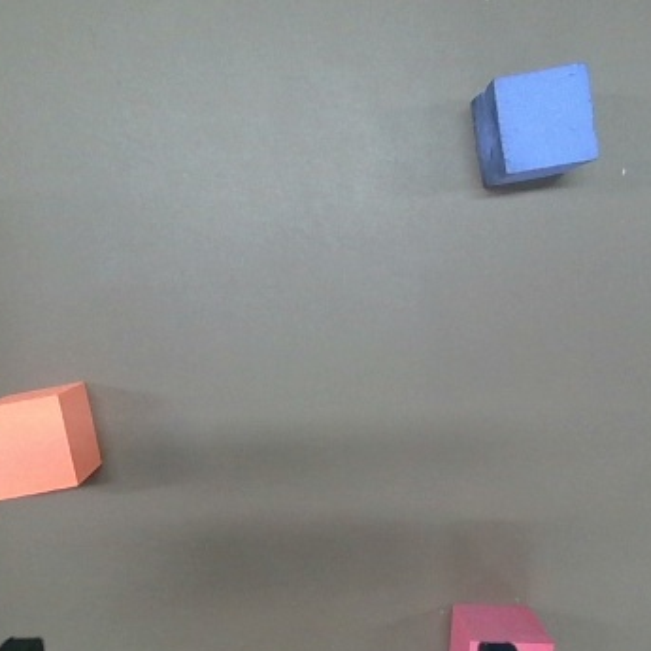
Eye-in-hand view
true width of the blue block at pixel (x=533, y=117) (mm)	73
the blue block at pixel (x=533, y=117) observed depth (mm)	448
